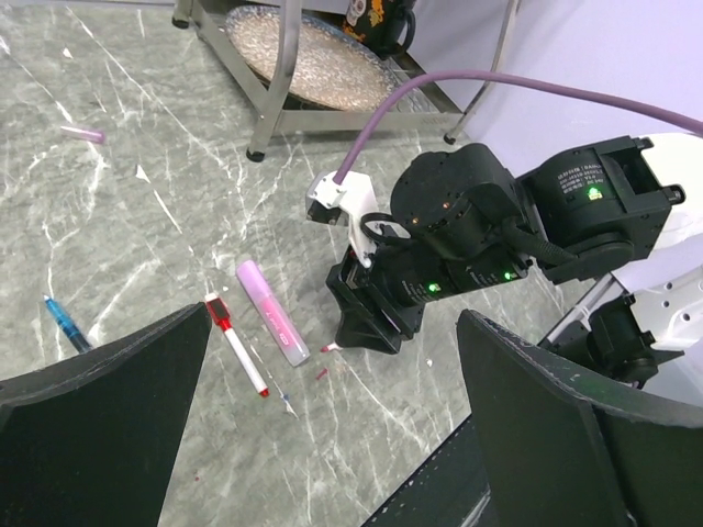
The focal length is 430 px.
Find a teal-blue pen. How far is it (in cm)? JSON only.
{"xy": [66, 324], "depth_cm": 35.1}
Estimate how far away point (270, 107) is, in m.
0.49
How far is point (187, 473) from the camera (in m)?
0.34
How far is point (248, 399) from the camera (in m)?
0.39
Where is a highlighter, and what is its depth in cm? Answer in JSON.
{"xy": [271, 312], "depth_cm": 42.6}
